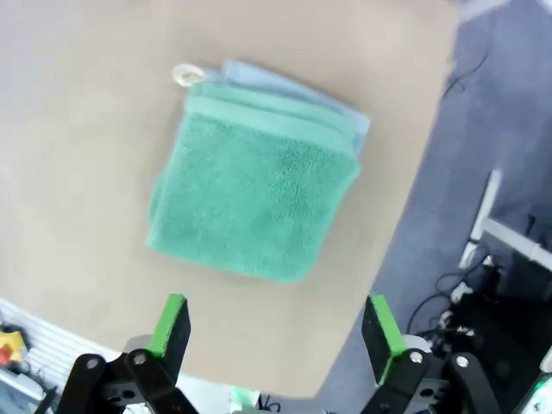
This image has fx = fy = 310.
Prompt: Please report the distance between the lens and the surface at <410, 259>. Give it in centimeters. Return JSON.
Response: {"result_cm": 133.7}

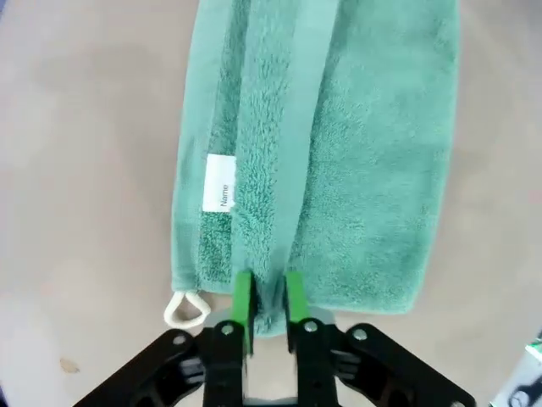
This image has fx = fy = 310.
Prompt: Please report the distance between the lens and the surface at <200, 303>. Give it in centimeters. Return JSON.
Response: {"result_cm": 18.7}

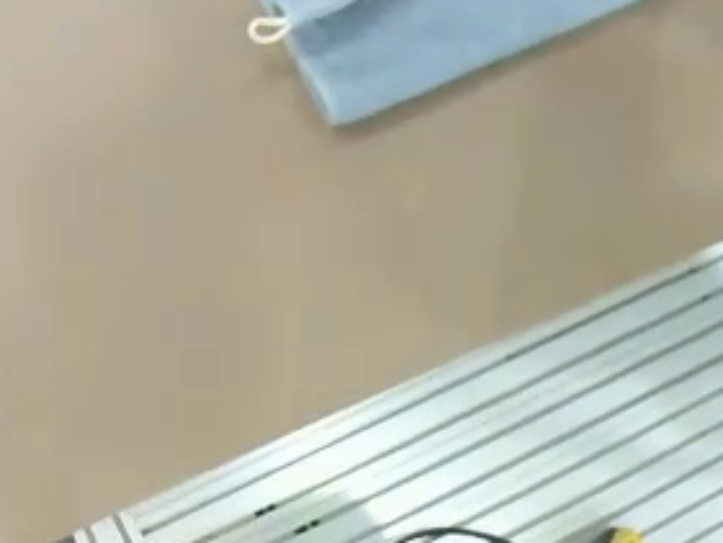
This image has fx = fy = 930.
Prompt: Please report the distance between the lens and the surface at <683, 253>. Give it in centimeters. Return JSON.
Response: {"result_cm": 73.2}

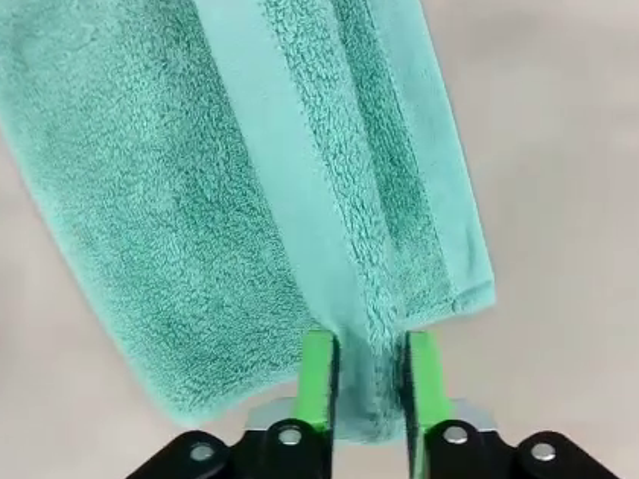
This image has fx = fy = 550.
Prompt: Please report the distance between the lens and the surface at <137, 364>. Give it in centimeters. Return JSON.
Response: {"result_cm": 23.2}

